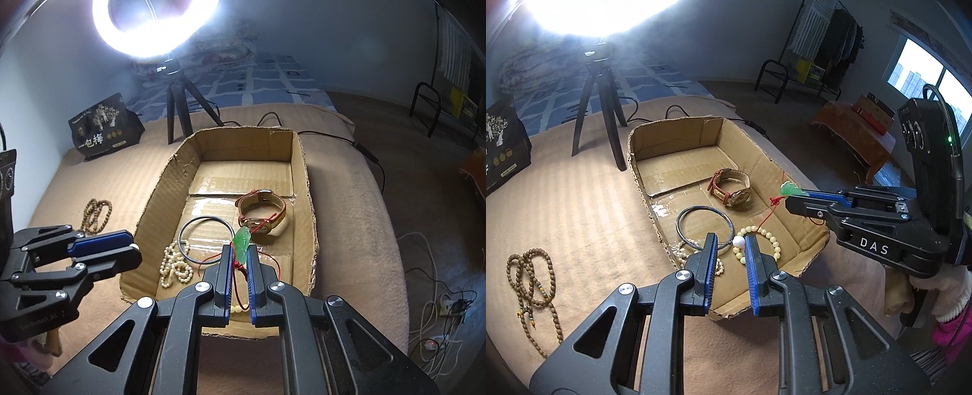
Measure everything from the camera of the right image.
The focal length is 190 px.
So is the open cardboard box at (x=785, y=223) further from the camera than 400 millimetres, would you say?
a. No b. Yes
a. No
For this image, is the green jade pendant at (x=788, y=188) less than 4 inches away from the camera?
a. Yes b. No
b. No
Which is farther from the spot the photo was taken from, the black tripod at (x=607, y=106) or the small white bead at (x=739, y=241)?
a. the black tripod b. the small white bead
a. the black tripod
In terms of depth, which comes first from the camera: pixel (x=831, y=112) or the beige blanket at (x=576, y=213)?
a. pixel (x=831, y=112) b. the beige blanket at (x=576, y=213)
b. the beige blanket at (x=576, y=213)
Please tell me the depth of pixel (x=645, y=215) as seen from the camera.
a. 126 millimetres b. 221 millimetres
b. 221 millimetres
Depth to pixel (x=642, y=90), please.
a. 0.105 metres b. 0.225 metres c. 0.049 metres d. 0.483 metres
d. 0.483 metres
